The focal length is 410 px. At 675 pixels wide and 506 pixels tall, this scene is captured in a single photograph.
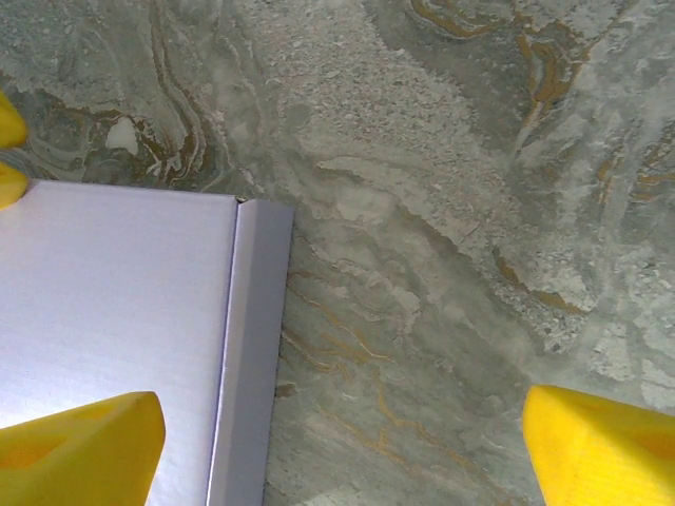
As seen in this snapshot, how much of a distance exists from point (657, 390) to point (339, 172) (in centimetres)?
14.3

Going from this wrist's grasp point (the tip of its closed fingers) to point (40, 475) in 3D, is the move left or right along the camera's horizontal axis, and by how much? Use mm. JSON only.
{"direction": "left", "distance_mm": 45}

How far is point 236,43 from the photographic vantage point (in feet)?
0.63

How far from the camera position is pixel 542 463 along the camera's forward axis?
0.09 meters

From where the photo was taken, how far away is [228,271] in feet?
0.48

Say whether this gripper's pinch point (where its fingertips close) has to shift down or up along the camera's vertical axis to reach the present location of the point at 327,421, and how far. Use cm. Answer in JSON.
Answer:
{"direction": "down", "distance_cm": 3.7}

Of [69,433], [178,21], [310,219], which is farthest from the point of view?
[178,21]

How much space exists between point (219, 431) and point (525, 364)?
11.6 cm

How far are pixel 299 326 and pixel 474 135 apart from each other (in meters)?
0.11

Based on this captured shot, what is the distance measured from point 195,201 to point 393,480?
0.14 metres

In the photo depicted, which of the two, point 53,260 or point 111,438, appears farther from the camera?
point 53,260

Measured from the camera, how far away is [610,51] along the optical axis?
0.15m

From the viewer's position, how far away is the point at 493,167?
0.520ft

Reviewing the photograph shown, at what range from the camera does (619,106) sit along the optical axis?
0.15 metres

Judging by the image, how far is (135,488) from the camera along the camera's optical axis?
8.3 centimetres

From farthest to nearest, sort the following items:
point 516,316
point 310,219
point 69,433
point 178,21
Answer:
1. point 178,21
2. point 310,219
3. point 516,316
4. point 69,433

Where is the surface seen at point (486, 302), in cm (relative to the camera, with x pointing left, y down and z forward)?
(-5.7, 1.9, 15.9)

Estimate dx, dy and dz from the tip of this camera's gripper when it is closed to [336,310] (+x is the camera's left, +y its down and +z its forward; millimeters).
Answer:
(2, -11, 83)

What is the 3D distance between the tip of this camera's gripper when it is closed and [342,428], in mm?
92

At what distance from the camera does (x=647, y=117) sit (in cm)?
14.3

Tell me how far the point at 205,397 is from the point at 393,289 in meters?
0.08

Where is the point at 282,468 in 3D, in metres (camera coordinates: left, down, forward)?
(0.026, 0.097, 0.184)

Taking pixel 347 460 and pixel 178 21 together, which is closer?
pixel 347 460

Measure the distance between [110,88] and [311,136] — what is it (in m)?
0.12

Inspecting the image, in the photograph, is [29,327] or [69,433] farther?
[29,327]

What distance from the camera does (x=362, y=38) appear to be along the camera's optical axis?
0.570 ft

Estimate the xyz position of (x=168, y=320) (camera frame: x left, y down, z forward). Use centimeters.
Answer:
(6.4, 2.5, 15.4)
